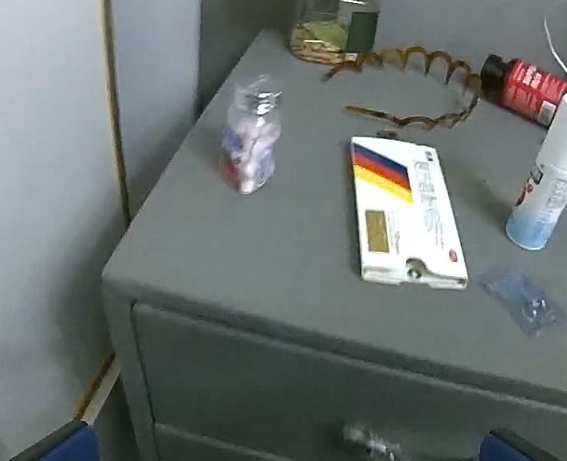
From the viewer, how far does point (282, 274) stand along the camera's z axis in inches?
16.60

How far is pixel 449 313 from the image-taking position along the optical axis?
403 millimetres

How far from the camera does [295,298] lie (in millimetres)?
406

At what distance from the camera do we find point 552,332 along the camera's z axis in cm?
39.5

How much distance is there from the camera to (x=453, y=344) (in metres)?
0.384

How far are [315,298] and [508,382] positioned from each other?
5.85 inches

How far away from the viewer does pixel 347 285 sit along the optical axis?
418mm

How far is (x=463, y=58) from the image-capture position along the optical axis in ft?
2.302

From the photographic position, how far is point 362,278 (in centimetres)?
42.3

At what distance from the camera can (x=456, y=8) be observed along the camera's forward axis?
2.190 feet

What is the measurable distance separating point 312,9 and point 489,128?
248 mm

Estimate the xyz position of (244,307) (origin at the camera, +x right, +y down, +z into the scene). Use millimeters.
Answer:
(-27, 53, 396)

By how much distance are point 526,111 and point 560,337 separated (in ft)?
1.034

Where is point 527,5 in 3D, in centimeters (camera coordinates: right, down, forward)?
(29.7, -28.6, 63.3)

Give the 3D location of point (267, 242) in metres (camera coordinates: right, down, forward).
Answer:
(-0.013, 0.010, 0.446)
